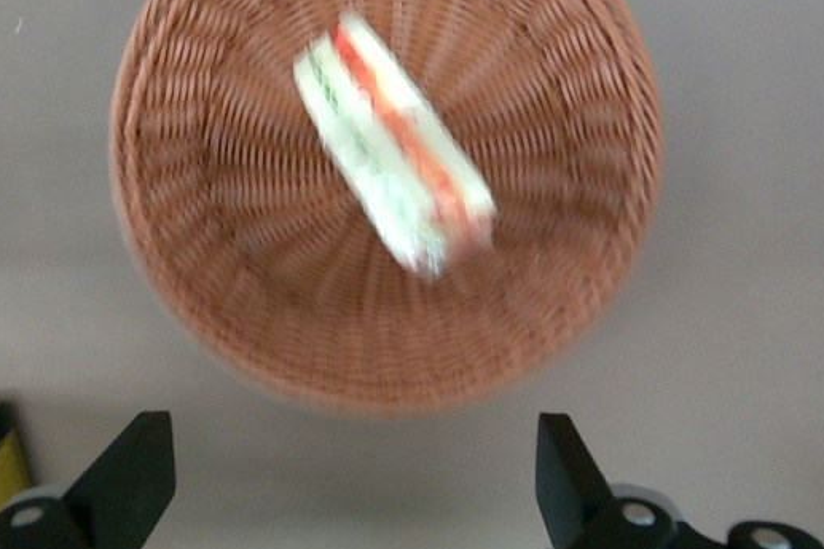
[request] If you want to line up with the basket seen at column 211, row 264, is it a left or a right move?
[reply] Left, that's it.
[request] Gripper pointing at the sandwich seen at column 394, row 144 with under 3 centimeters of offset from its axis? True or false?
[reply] False.
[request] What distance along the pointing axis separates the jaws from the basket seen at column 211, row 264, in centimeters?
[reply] 21.0 centimeters along the approach axis.
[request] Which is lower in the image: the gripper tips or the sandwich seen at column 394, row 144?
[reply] In the image, the gripper tips appear lower than the sandwich seen at column 394, row 144.
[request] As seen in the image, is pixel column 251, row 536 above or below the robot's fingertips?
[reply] In the image, pixel column 251, row 536 is below the robot's fingertips.
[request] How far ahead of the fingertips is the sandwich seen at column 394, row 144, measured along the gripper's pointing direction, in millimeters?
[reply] 135 millimeters or so.
